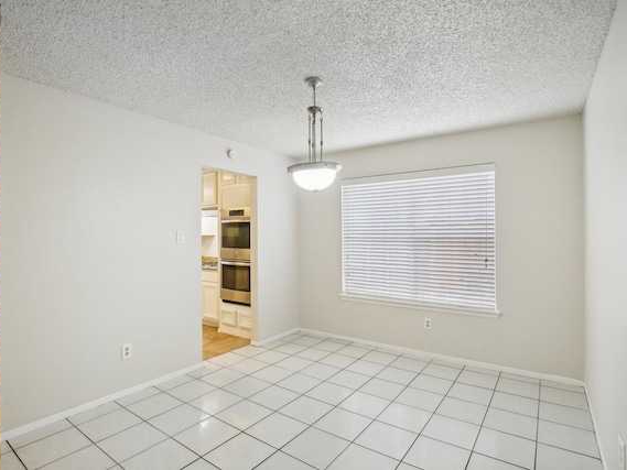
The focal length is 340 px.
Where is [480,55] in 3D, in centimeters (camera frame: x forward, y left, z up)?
(214, -106, 114)

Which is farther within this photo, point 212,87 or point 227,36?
point 212,87

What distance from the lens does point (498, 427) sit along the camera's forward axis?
2466 mm

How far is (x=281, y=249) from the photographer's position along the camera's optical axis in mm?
4749

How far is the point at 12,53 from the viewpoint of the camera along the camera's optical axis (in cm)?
213

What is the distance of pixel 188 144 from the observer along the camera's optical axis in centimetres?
358

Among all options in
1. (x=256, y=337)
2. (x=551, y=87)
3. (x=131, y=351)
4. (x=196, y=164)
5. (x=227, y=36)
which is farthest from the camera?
(x=256, y=337)

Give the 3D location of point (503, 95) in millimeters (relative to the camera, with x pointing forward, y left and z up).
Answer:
(2737, -1539, 1135)

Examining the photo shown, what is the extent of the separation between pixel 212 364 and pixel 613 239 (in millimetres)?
3648

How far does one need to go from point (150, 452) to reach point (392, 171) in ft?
11.7

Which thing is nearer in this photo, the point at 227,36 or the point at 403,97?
the point at 227,36

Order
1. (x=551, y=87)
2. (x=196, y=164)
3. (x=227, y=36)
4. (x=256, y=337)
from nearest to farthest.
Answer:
(x=227, y=36) < (x=551, y=87) < (x=196, y=164) < (x=256, y=337)

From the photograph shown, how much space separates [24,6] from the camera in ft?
5.58

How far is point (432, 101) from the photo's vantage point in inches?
113

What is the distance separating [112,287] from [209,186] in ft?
8.56

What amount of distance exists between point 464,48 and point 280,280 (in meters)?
3.48

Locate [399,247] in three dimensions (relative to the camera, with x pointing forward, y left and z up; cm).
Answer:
(412, -105, -15)

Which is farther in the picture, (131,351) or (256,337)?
(256,337)

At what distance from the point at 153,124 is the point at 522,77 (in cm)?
316

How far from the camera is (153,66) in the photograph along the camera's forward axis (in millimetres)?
2310

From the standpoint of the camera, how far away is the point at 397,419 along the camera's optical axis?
2600 mm

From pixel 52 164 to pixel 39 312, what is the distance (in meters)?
1.11

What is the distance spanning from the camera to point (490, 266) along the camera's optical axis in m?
3.54
